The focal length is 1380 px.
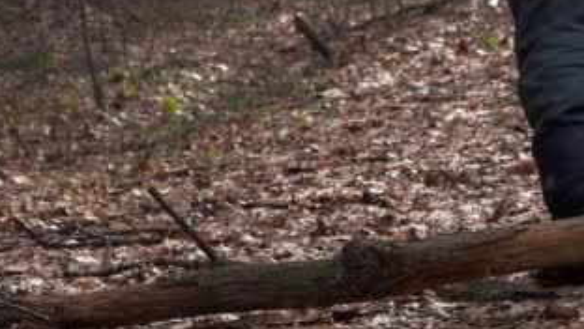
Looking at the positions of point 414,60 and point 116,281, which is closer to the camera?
point 116,281

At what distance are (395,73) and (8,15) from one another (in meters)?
7.50

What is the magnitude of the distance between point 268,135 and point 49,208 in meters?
2.49

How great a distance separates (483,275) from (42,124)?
816 centimetres

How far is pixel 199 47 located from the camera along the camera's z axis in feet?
47.0

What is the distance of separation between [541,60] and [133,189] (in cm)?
419

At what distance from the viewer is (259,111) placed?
10069mm

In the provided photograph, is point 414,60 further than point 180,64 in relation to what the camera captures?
No

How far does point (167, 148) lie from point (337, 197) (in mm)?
3363

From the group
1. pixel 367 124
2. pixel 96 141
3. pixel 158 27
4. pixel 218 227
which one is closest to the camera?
pixel 218 227

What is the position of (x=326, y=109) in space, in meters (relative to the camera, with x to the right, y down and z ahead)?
(0.24, -0.39, 9.62)

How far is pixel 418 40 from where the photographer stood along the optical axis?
12.0 m

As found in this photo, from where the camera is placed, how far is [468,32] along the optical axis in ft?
38.7

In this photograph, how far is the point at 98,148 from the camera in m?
9.77

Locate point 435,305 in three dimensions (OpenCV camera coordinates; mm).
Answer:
(375, 370, 3594)

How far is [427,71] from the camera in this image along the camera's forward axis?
10.4m

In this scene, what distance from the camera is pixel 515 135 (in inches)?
289

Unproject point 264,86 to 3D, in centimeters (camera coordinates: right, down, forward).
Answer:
(-23, -66, 1169)

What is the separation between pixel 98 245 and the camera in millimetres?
5124

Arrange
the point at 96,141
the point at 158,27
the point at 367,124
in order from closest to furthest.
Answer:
the point at 367,124 → the point at 96,141 → the point at 158,27

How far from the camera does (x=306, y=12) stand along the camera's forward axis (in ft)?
50.2

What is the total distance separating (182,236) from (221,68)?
7715 millimetres

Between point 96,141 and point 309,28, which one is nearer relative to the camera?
point 96,141
